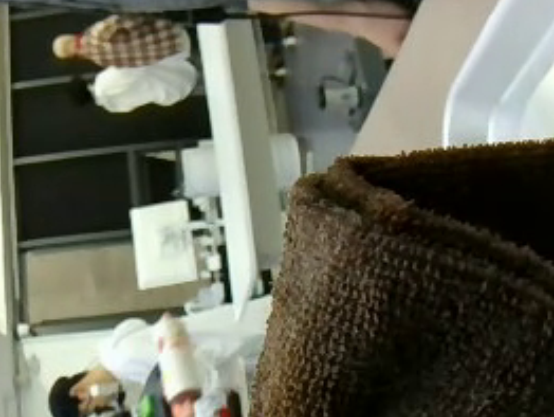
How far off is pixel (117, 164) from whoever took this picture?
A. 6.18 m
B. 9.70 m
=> A
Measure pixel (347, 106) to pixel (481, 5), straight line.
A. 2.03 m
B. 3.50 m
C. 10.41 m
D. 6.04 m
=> A
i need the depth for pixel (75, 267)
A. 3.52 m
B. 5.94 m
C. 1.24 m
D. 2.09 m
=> B
